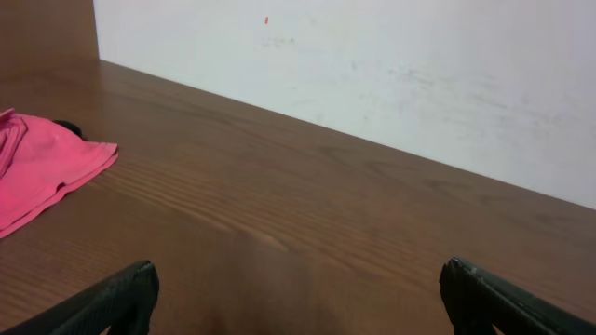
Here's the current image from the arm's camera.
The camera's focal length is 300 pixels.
<question>how far forward must the claw go to be level with the red cloth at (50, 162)
Report lengths in centimetres. No need to be exact. Format: JSON</question>
<answer>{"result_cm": 23}</answer>
<question>What's the sideways correction so the jaws line up with the red cloth? Report lengths in centimetres. No need to be exact. Format: JSON Positive means right.</question>
<answer>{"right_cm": -28}</answer>
